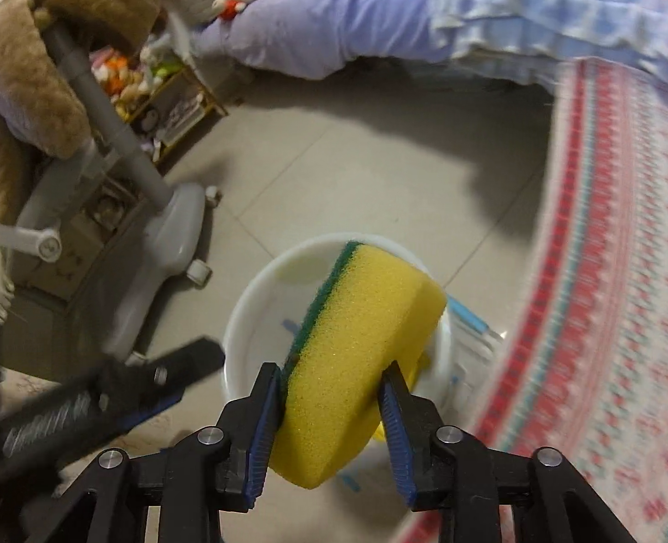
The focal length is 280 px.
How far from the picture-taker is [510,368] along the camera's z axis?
0.157 m

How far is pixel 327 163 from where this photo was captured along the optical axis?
2.803 ft

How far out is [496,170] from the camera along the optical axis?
2.003 feet

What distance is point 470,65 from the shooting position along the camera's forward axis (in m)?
0.330

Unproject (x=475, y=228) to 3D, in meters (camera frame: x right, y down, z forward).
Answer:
(0.285, -0.087, 0.570)

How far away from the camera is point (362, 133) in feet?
2.830

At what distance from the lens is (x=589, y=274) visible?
0.157 meters

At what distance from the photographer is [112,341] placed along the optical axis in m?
0.674

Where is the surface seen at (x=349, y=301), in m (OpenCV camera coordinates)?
(0.006, 0.011, 0.110)

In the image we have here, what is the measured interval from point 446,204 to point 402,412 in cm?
61.9

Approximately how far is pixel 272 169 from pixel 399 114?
17.49 inches

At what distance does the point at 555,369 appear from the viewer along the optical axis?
0.143 metres

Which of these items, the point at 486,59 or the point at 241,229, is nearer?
the point at 486,59

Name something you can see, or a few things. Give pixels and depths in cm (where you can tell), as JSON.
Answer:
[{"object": "yellow sponge", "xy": [356, 352], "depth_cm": 10.3}, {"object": "bin", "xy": [247, 310], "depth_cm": 28.4}, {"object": "brown plush bear", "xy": [32, 55]}]

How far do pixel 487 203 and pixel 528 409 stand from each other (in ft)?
1.771

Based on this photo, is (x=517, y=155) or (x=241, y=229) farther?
(x=241, y=229)

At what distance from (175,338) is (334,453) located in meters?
0.819
